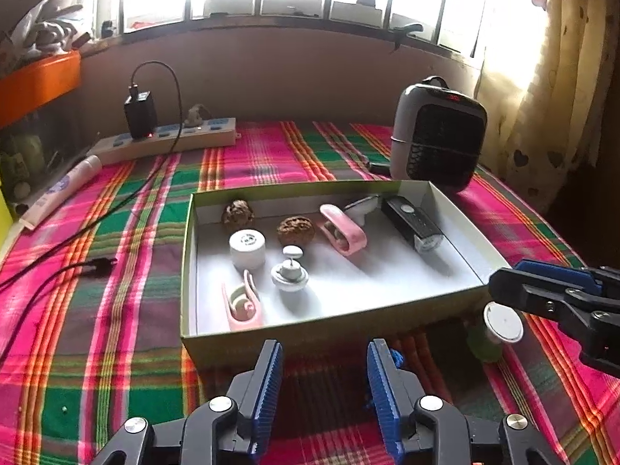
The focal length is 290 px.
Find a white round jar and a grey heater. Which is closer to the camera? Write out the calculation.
White round jar: pixel (247, 248), depth ≈ 20.5 cm
Grey heater: pixel (437, 136), depth ≈ 29.1 cm
Comparison: 20.5 < 29.1
Closer: white round jar
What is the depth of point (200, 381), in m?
0.151
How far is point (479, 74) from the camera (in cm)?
53.7
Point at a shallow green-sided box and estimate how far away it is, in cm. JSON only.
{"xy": [324, 328], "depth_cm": 15.7}
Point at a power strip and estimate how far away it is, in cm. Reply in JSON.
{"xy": [168, 139], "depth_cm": 35.4}
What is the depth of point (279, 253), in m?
0.233
